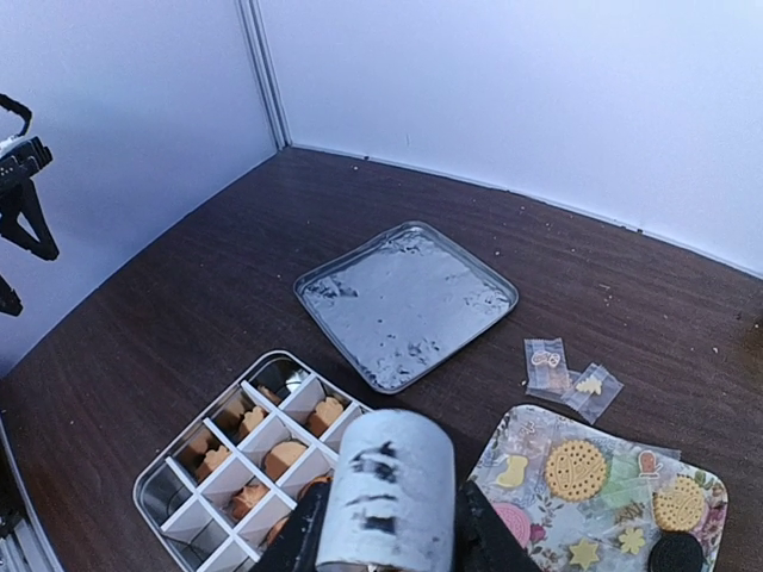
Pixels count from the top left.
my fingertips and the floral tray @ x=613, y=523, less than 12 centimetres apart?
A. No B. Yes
A. No
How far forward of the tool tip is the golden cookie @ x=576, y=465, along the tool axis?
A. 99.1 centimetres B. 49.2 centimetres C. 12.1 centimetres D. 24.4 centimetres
C. 12.1 centimetres
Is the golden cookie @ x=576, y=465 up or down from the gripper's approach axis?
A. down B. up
A. down
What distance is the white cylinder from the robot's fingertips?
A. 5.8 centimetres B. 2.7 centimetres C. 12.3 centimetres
B. 2.7 centimetres
